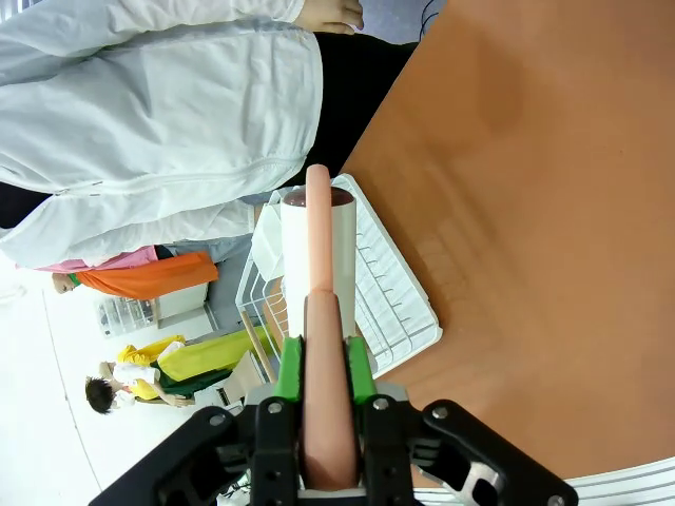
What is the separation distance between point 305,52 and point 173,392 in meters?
2.598

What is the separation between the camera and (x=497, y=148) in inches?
15.58

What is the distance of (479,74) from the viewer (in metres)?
0.383

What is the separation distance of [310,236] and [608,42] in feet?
1.088

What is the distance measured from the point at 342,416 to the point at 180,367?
267.6cm

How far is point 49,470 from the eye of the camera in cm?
311.9

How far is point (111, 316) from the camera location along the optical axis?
4741mm

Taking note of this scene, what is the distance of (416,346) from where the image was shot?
1.835 feet

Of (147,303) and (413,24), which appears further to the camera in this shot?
(147,303)

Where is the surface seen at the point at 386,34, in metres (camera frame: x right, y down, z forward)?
(0.225, -1.064, 1.573)

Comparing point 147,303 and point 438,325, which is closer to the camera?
point 438,325

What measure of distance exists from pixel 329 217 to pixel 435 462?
0.377 ft

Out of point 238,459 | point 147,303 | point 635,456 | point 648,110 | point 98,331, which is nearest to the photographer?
point 238,459

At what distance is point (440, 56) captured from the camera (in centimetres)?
41.8

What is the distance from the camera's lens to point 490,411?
0.493m

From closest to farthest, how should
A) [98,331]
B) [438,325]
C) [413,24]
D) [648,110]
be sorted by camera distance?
[648,110], [438,325], [413,24], [98,331]

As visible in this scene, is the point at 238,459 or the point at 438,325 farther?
the point at 438,325

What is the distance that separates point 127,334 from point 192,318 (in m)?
1.206

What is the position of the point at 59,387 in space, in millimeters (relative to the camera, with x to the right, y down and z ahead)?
(-3529, 1600, 3750)

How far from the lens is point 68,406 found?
145.79 inches

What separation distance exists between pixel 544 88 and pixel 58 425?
532.3 centimetres

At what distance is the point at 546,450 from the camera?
41.5 cm

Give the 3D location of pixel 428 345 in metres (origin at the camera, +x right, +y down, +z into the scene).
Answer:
(0.134, 0.125, 0.549)
